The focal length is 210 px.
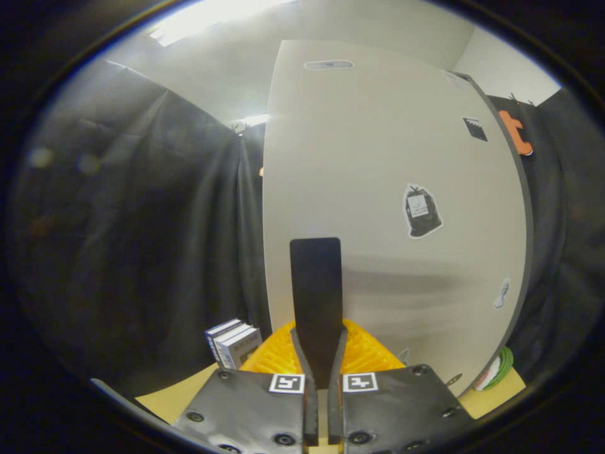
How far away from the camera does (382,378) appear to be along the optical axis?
5.3cm

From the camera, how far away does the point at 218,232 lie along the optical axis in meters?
0.913

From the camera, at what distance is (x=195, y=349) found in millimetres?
654

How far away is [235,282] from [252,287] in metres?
0.089

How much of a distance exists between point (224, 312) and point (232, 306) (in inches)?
2.20

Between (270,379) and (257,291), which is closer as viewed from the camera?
(270,379)

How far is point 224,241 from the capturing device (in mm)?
927

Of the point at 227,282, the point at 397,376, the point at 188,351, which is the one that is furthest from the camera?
the point at 227,282

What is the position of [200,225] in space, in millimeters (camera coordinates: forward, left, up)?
(832, 451, 12)

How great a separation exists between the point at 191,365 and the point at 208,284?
1.503 feet

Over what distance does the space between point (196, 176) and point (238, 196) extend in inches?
9.66

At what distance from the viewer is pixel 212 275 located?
2.775 feet

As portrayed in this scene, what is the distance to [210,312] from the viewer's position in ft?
2.567

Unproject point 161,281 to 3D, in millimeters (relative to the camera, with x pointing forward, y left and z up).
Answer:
(632, 548, -228)

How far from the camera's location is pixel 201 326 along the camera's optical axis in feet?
2.366

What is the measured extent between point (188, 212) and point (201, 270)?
288 mm

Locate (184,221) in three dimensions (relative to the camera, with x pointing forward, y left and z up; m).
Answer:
(0.768, 0.498, 0.033)

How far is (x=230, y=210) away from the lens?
976 mm

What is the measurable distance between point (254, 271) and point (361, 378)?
36.04 inches

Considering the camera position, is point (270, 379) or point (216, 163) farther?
point (216, 163)

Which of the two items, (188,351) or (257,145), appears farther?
(257,145)

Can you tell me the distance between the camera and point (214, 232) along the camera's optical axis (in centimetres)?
89.3

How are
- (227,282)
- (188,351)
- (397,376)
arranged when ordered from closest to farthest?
(397,376) → (188,351) → (227,282)
